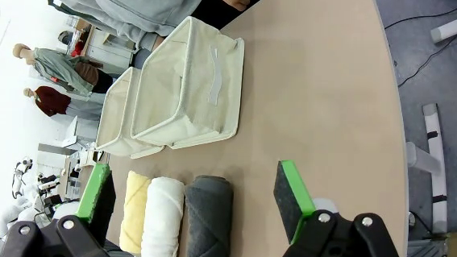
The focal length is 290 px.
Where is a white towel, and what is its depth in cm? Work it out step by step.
Position in the image: (165, 192)
Edges: (144, 221), (180, 226)
Apparent size = sqrt((180 - 144)**2 + (226 - 221)**2) = 36 px
Physical size ~ 7.8 cm
Depth = focal length * physical size / apparent size = 290 * 7.8 / 36 = 62.8 cm
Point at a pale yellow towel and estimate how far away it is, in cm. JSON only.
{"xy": [131, 227], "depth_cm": 70.4}
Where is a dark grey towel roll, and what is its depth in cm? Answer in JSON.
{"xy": [209, 196], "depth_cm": 47.0}
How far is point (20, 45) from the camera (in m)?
2.563
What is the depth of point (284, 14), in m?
0.527
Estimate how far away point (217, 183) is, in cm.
48.7
